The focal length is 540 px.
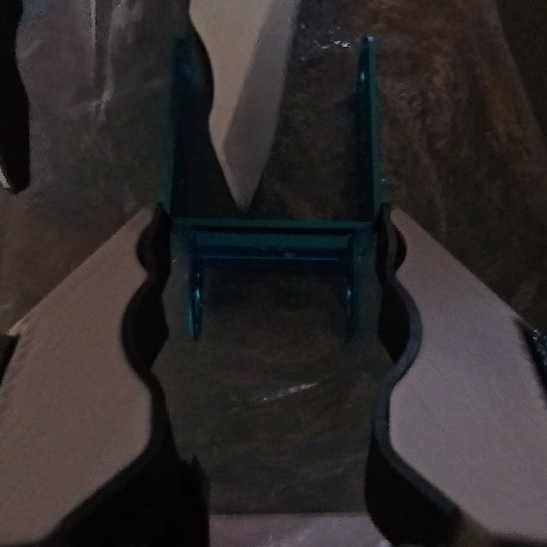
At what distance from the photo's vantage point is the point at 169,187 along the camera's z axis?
13.8 centimetres

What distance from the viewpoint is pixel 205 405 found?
0.15 metres

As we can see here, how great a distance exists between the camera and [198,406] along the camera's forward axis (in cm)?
14.9

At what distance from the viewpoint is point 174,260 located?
16.0 cm

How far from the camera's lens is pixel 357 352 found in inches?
6.02

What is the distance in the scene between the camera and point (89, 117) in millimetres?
173

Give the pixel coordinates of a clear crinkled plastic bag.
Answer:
(435, 51)

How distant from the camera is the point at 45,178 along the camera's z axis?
0.17m

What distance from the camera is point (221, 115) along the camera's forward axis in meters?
0.12
